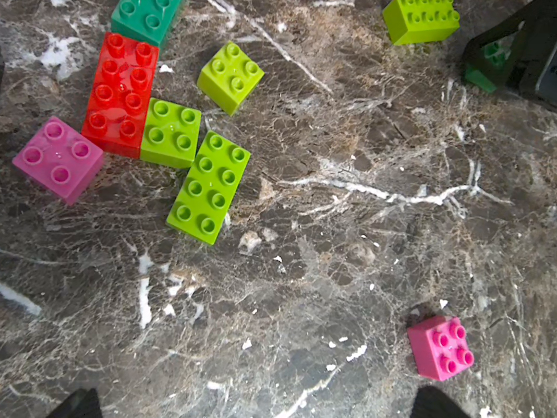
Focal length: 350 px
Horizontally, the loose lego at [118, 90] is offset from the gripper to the left.
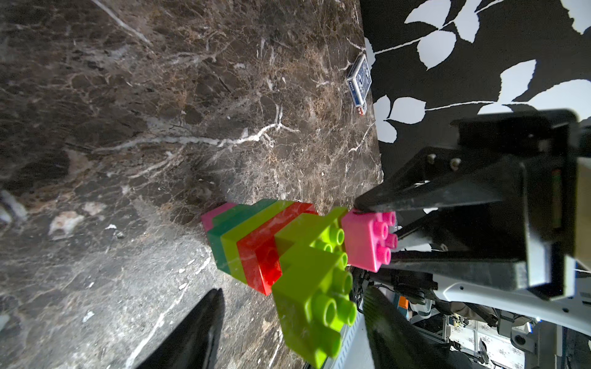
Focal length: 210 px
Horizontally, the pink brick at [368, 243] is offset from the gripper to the right.
